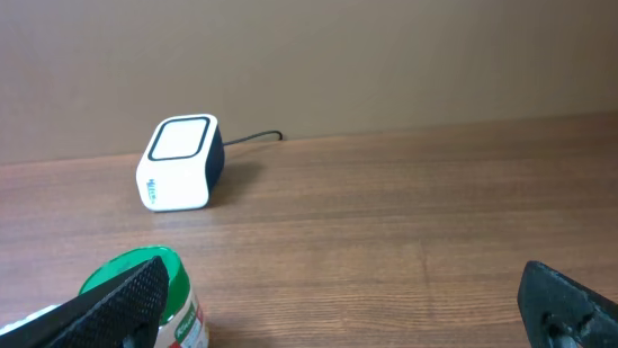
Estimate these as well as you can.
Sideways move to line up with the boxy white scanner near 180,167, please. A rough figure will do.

Just about 21 cm left.

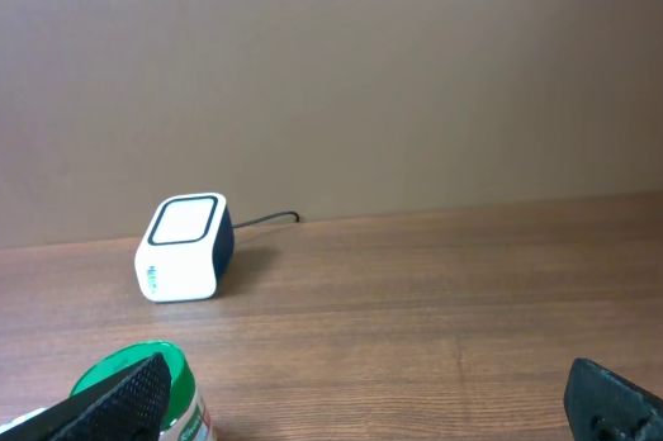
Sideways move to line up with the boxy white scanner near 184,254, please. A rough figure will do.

Just about 21 cm left.

